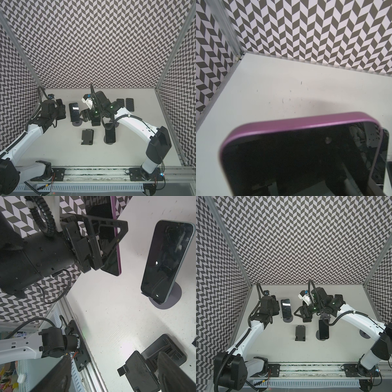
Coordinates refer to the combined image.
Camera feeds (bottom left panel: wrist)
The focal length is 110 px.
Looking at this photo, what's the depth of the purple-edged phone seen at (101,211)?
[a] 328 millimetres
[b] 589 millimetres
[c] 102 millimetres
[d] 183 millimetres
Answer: d
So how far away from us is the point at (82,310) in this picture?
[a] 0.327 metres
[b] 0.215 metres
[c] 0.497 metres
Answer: c
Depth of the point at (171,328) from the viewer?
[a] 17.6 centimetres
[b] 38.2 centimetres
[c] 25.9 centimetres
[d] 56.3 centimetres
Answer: c
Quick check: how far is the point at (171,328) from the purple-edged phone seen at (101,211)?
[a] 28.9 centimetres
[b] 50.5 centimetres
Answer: a
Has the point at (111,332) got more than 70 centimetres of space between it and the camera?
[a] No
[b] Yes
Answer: a
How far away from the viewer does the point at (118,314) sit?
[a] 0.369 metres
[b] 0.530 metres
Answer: a
